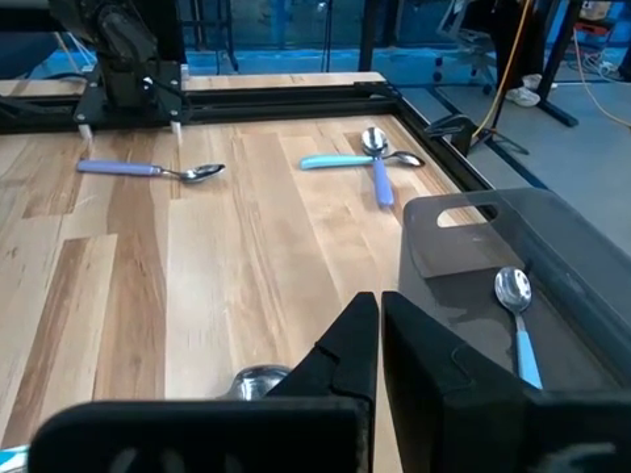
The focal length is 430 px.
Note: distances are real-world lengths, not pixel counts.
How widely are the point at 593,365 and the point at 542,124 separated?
2.902 metres

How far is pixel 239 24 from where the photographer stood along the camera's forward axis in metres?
3.244

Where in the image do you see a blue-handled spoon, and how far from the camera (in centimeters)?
[518, 322], 32.7 centimeters

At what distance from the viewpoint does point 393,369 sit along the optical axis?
8.5cm

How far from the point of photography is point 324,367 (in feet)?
0.217

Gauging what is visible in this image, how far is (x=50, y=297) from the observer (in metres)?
0.341

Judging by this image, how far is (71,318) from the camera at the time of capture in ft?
1.069

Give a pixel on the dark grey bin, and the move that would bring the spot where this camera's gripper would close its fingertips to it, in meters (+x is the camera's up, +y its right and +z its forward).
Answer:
[594,289], offset (-0.023, 0.200, 0.209)

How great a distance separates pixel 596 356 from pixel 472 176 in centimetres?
23.7

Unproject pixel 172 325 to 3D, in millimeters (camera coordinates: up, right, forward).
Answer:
(-66, -106, 325)

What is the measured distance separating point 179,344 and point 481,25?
3.159 metres

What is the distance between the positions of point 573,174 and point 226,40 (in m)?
2.595

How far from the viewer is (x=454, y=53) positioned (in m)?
3.310

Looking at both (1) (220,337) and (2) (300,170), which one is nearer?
(1) (220,337)

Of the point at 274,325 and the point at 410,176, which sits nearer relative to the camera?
the point at 274,325

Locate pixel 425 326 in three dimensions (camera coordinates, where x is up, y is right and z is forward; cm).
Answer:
(-1.7, 2.1, 8.2)

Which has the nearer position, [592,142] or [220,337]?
[220,337]

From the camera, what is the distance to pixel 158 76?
1.941ft

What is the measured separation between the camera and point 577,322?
32.9 cm
